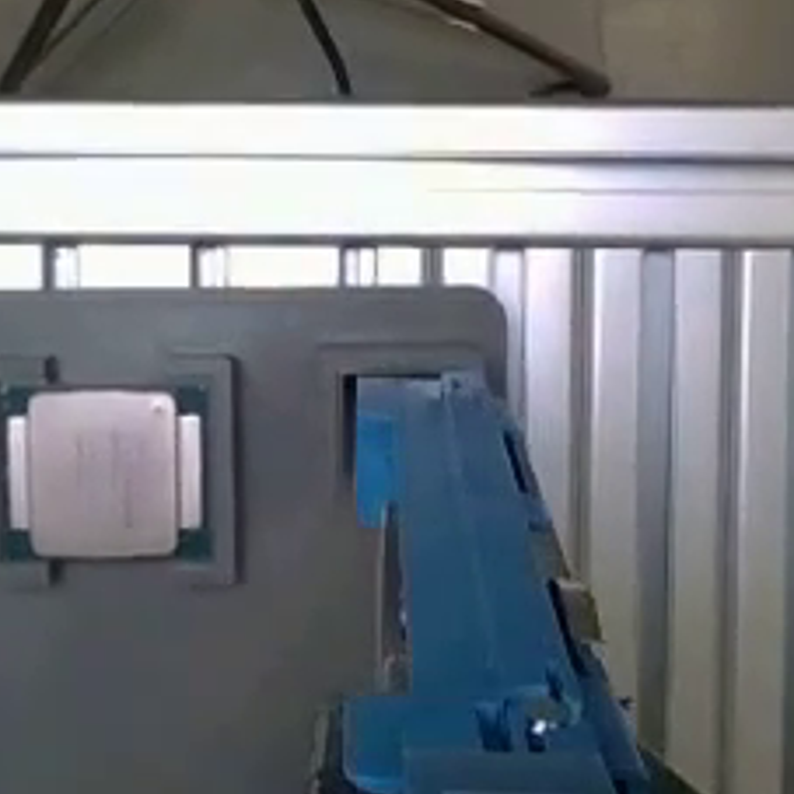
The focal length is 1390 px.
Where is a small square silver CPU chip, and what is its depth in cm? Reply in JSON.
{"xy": [96, 452], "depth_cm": 35.5}
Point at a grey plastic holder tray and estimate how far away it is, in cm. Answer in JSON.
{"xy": [127, 708], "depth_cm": 36.4}
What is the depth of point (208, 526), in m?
0.36
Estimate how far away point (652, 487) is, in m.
0.38
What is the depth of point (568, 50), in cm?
117.4
